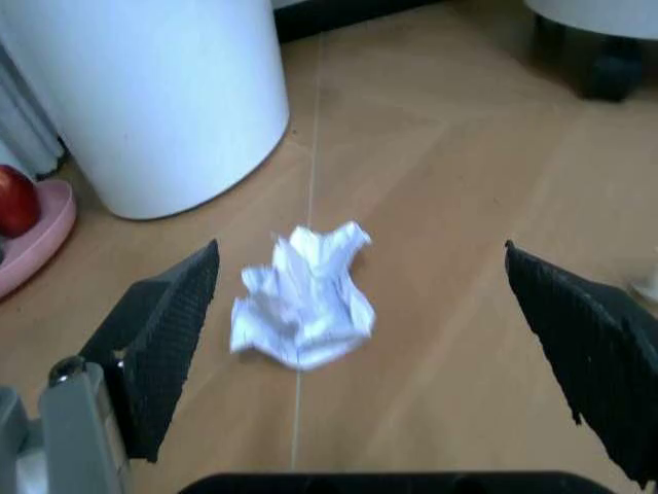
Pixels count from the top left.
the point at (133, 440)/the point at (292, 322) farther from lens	the point at (292, 322)
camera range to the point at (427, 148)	17.7 inches
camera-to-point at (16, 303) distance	17.1 inches
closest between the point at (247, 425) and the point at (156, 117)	the point at (247, 425)
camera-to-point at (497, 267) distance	12.5 inches
